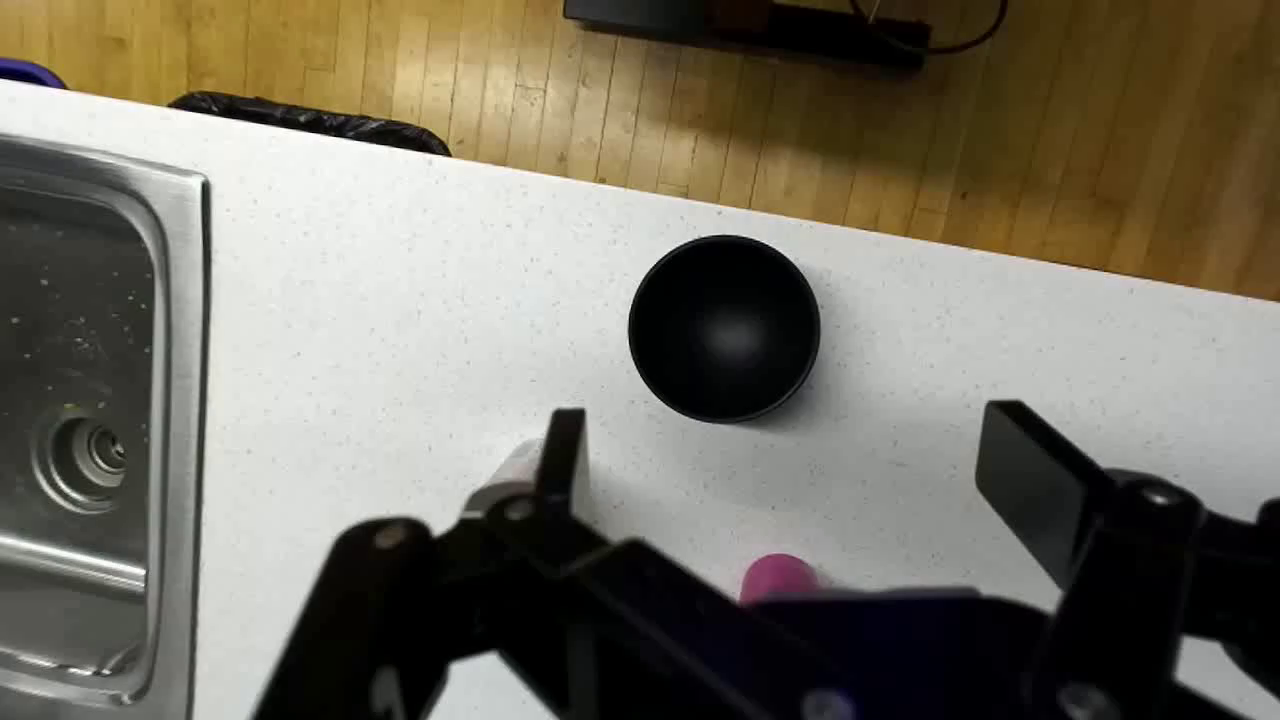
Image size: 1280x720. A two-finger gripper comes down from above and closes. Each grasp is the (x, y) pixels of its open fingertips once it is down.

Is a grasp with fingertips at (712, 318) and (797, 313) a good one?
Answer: No

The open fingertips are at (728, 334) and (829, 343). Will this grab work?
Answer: Yes

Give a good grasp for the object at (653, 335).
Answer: [[722, 427], [725, 338]]

